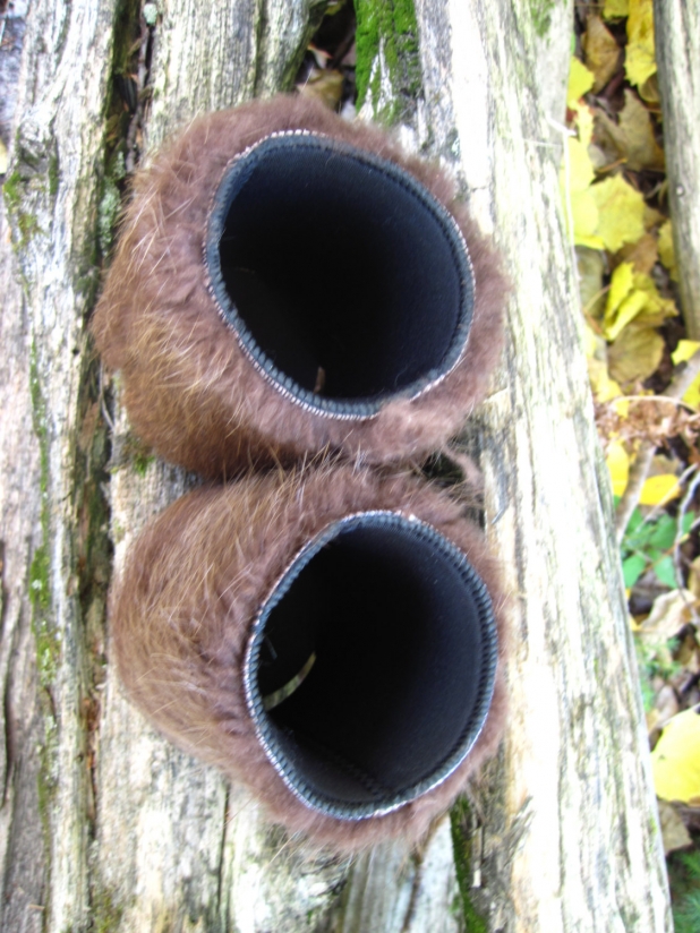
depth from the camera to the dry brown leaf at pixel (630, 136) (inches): 16.4
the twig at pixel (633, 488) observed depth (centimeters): 38.8
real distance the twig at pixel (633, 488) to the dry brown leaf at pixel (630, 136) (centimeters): 15.2
